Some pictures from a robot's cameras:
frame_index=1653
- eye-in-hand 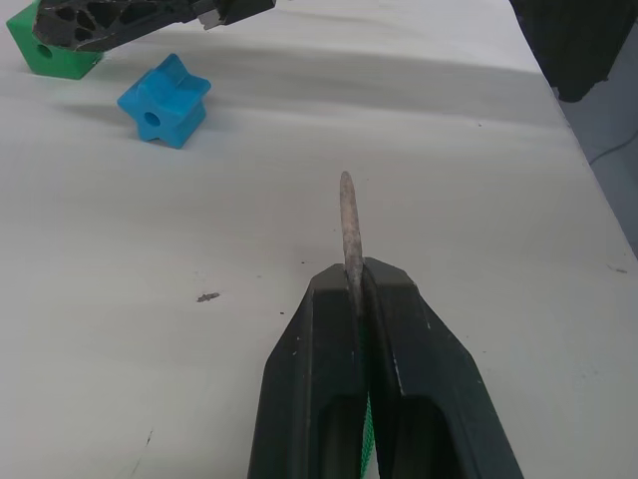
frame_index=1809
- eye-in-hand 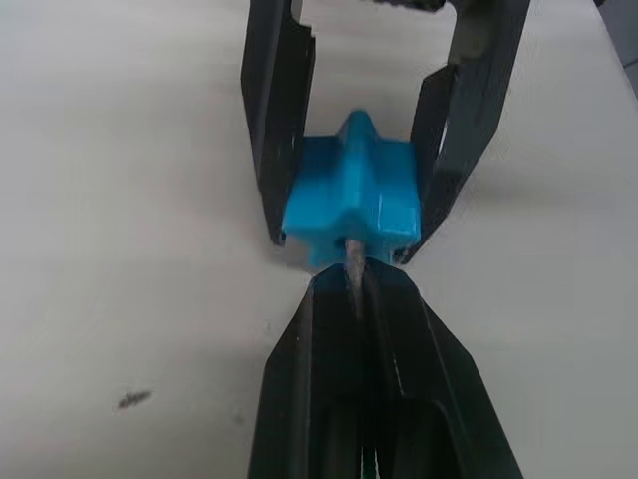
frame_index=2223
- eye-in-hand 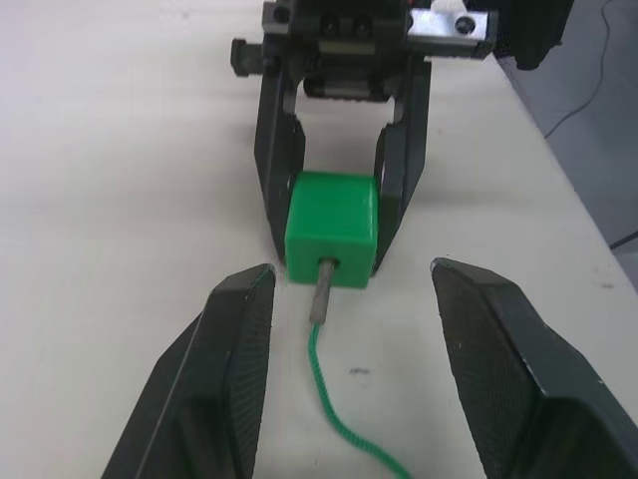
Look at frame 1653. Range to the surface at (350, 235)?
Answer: ~10.5 centimetres
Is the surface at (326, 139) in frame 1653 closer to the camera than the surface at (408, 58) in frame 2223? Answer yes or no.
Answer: no
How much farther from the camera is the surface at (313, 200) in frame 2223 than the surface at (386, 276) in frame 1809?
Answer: 4.8 centimetres
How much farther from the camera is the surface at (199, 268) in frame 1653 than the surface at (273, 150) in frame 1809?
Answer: 5.0 centimetres
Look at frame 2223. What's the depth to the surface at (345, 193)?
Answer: ~13.4 centimetres
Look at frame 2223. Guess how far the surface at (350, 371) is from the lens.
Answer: ~11.7 centimetres
